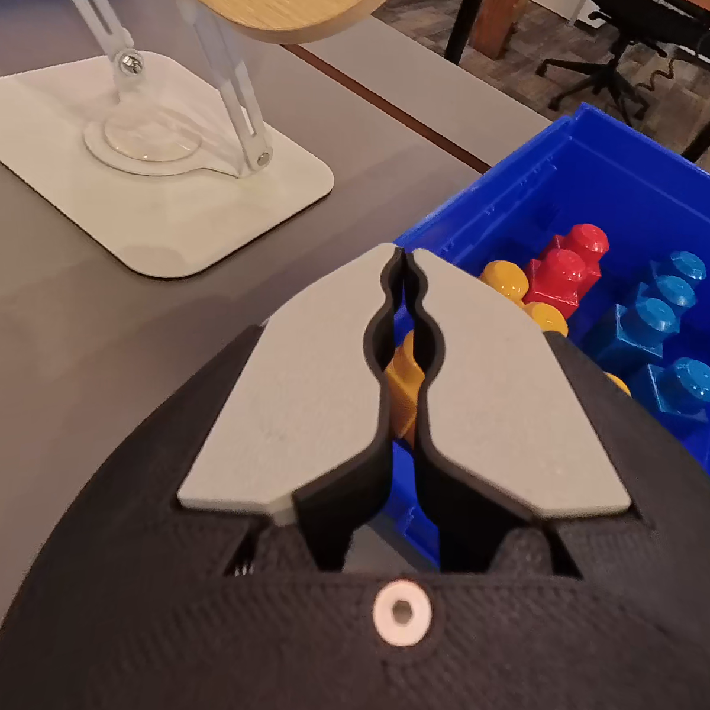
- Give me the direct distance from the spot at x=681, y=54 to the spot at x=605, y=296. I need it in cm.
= 442.2
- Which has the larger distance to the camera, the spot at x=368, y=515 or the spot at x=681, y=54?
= spot at x=681, y=54
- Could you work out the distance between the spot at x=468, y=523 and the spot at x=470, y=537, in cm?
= 0.3
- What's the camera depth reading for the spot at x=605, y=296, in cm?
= 34.9
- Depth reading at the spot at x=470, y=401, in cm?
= 8.1
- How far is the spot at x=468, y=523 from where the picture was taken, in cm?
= 7.6
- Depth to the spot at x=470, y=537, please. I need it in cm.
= 7.7
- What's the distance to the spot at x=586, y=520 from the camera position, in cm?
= 6.5
